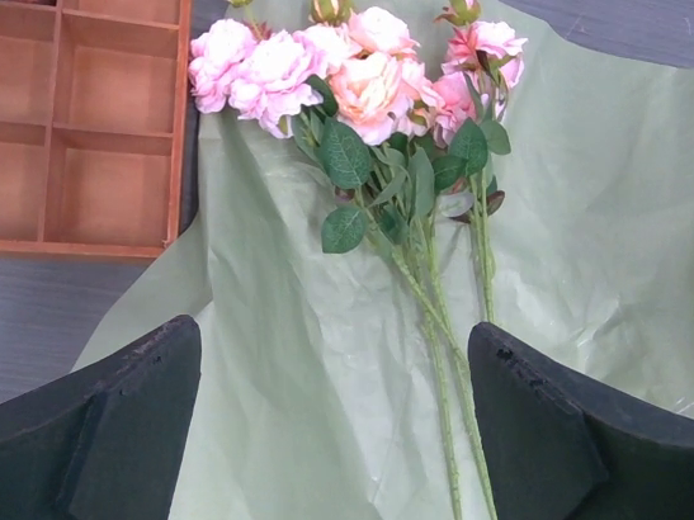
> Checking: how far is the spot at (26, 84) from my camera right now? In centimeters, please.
40.9 cm.
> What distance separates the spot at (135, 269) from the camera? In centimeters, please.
41.7 cm.
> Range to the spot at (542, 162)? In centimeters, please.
51.7 cm.
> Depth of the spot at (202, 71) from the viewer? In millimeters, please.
402 mm.
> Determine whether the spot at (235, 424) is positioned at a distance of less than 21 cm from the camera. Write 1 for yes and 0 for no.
0
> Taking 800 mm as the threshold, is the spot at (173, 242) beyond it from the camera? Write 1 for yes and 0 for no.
0
